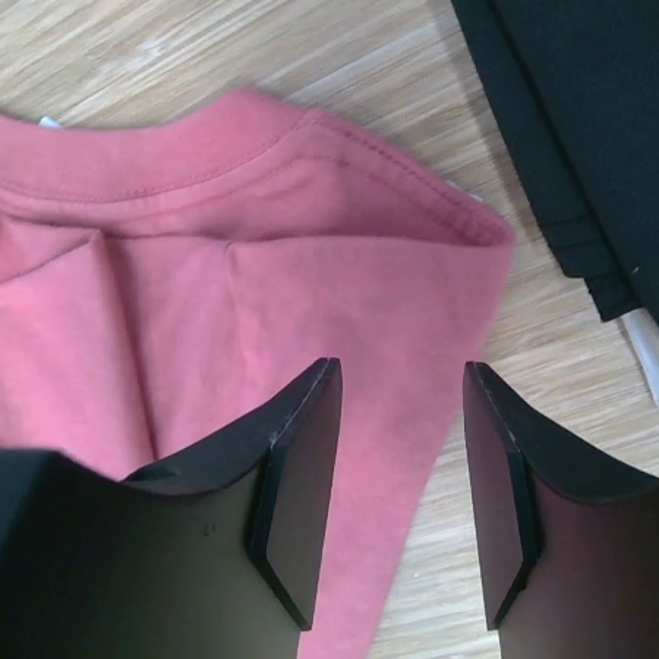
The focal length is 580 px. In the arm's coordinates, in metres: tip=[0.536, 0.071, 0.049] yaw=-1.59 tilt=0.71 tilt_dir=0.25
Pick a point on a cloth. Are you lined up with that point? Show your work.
Cloth: at (141, 278)
Spot straight below the gripper: (417, 353)
Offset right in the image ≈ -0.091 m
Offset up in the image ≈ 0.019 m
Image right, in the arm's axes = (cos(yaw), sin(yaw)) = (cos(-1.59), sin(-1.59)) = (-0.019, -1.000)
Image up, in the arm's axes = (-sin(yaw), cos(yaw)) = (1.000, -0.019)
Move = offset right × image right + offset up × image up = -0.091 × (-0.019, -1.000) + 0.019 × (1.000, -0.019) = (0.021, 0.091) m
Goal = tip + move = (0.536, 0.071) + (0.021, 0.091) = (0.557, 0.162) m
Length of the move = √(0.021² + 0.091²) = 0.093 m
Lined up (within 0.02 m)? 0.093 ≥ 0.02, so no
